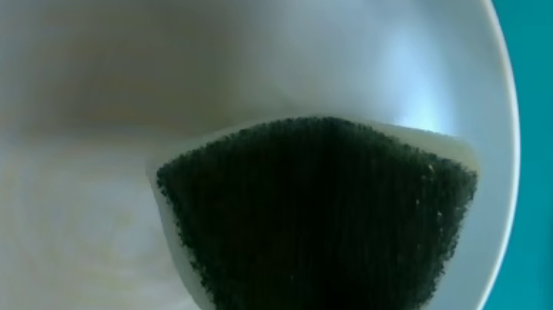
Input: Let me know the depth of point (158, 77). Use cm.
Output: 10.8 cm
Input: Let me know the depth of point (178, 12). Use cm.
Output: 10.3 cm
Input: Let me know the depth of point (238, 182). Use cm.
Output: 6.9 cm
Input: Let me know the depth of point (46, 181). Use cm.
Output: 11.3 cm
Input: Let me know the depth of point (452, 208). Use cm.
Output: 7.1 cm
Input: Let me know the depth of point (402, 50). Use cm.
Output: 10.5 cm
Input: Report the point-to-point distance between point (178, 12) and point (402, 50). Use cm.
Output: 5.0 cm
